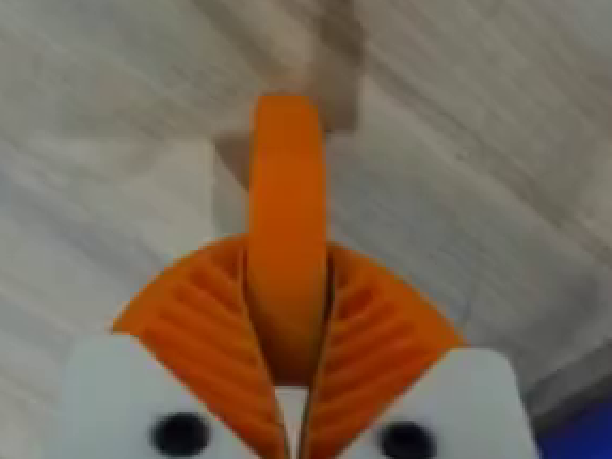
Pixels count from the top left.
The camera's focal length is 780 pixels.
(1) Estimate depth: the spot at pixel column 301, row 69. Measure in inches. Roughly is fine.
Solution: Its depth is about 9 inches.
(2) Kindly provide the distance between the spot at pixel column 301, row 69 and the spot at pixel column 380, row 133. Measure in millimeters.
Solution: They're about 33 millimeters apart.
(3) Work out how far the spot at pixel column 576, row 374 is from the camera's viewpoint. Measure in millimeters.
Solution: 296 millimeters from the camera.
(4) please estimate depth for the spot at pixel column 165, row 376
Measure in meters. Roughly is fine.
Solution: Estimated at 0.15 meters.
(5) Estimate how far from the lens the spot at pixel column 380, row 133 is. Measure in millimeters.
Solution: 248 millimeters, roughly.
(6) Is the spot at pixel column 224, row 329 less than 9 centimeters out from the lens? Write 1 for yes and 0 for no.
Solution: 0
